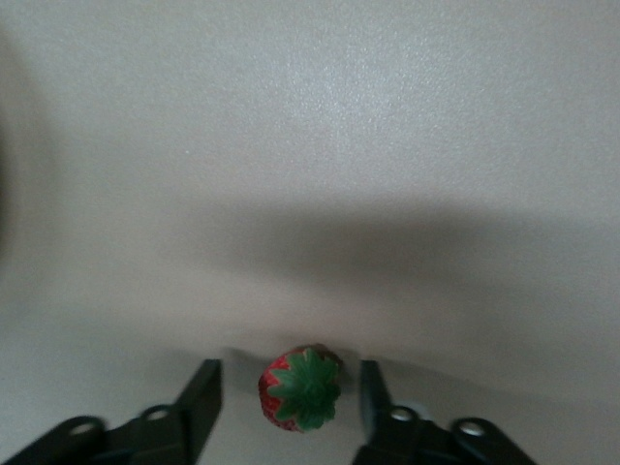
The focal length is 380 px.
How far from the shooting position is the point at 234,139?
0.486 feet

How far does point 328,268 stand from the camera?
15.1 centimetres

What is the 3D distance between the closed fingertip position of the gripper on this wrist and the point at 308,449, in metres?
0.035

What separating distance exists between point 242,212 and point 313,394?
7.6cm

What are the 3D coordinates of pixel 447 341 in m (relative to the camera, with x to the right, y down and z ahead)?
(0.053, 0.041, 0.148)

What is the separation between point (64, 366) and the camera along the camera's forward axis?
18.3 centimetres

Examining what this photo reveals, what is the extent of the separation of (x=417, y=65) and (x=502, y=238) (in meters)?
0.070

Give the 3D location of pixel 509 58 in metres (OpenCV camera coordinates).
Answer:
(0.067, -0.061, 0.127)

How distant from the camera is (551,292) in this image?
13.8 cm

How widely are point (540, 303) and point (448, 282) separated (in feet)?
0.113

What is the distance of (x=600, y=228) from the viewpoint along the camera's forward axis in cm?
13.2

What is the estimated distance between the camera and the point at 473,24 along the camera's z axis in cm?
12.7

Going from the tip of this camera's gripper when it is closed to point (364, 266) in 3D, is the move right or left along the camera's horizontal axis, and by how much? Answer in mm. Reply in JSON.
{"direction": "right", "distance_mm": 31}

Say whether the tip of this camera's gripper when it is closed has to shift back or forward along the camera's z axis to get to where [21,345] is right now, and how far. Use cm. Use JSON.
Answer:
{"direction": "forward", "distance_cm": 2.1}

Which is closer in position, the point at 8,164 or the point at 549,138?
the point at 549,138

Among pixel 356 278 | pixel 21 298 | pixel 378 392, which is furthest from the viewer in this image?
pixel 21 298

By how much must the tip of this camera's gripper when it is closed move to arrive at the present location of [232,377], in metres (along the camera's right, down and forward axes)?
(-0.025, 0.001, 0.003)

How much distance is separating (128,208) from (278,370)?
94mm

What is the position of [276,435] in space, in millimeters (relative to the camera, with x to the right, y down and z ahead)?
(-17, 90, 169)

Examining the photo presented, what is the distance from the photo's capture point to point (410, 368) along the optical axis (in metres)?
0.153

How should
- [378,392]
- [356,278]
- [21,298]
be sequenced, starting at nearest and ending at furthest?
[378,392] → [356,278] → [21,298]

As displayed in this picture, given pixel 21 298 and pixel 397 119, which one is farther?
pixel 21 298

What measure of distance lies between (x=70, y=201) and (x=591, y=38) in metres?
0.210

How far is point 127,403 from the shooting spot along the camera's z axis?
0.180m

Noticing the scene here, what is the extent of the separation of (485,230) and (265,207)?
8.4 centimetres

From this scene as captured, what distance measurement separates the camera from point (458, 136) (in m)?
0.134
